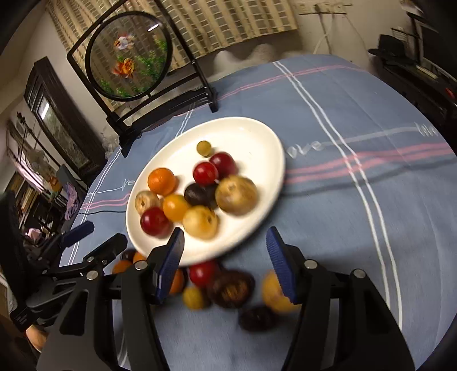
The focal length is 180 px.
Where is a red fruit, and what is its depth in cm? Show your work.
Location: (205, 173)
Endpoints: (193, 177), (217, 169)
Span in the image = sqrt((217 - 193)^2 + (177 - 169)^2) = 25 px
Real span ≈ 3.0 cm
Distance = focal length * real span / span in the image = 180 * 3.0 / 25 = 21.6 cm
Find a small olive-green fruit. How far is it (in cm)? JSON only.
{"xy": [203, 147], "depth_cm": 27.9}
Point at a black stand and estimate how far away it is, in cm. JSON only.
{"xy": [128, 57], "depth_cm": 34.1}
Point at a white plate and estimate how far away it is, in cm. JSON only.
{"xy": [251, 134], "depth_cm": 26.0}
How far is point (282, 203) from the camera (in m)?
0.19
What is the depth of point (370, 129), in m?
0.18
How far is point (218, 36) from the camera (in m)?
0.70
